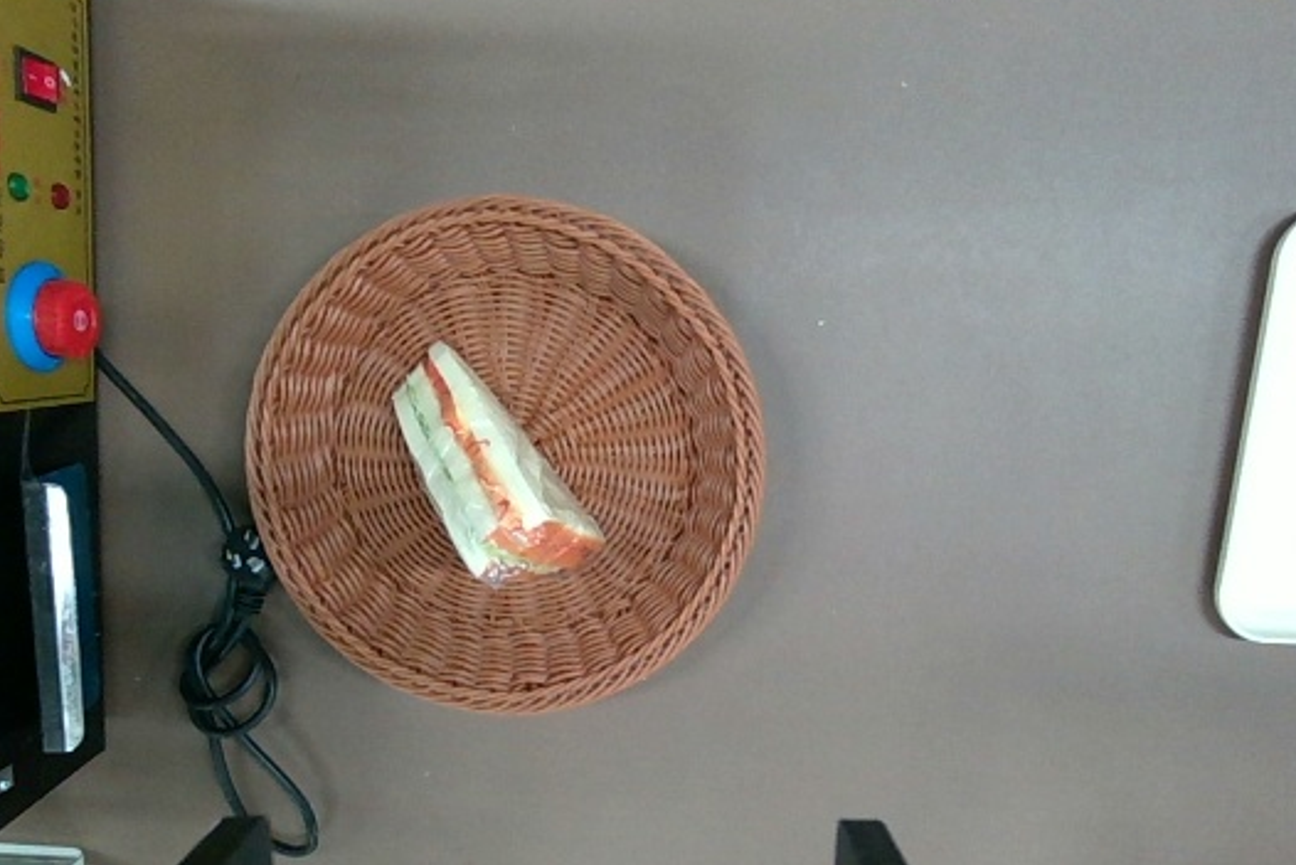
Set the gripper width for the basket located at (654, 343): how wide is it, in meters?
0.290 meters
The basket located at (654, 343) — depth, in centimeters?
56.1 centimeters
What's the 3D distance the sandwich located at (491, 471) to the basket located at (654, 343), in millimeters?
137 millimeters
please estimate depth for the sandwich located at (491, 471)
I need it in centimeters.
48.8 centimeters
